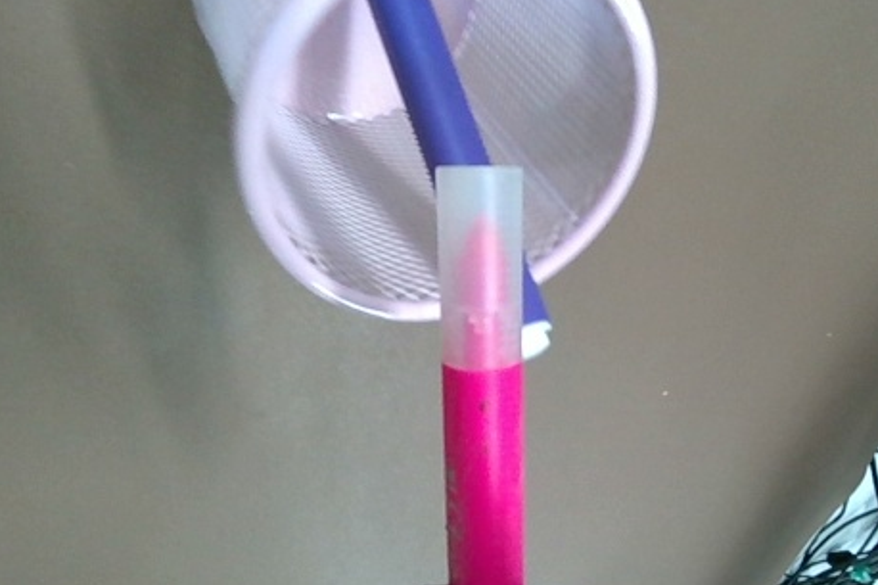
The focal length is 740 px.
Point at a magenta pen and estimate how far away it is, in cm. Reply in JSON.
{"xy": [478, 198], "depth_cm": 12.2}
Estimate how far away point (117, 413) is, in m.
0.279
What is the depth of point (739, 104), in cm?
31.5
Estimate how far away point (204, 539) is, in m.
0.350
